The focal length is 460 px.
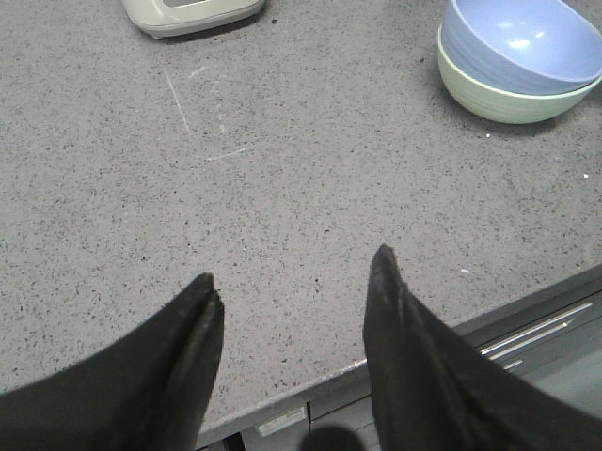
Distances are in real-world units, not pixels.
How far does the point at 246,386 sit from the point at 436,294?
139 mm

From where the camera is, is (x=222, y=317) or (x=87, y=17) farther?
(x=87, y=17)

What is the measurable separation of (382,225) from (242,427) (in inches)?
6.64

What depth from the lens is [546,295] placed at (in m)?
0.319

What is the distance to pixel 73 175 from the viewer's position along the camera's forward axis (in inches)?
15.36

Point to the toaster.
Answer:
[192, 12]

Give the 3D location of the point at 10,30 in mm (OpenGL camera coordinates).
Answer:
(-317, 192, -510)

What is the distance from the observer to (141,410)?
5.9cm

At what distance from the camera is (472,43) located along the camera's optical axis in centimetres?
34.2

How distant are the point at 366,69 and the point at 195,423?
40.4cm

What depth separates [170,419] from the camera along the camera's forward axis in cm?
7.7

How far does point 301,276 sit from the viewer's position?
1.079 ft

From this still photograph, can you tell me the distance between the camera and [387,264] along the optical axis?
5.05 inches

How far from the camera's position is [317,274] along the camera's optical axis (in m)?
0.329

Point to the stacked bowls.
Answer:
[517,55]

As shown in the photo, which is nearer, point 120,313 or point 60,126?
point 120,313

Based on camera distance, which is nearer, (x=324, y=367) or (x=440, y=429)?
(x=440, y=429)

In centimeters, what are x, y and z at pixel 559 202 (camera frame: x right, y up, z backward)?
(19.6, 0.3, -35.6)

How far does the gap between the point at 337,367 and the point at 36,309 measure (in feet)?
0.688
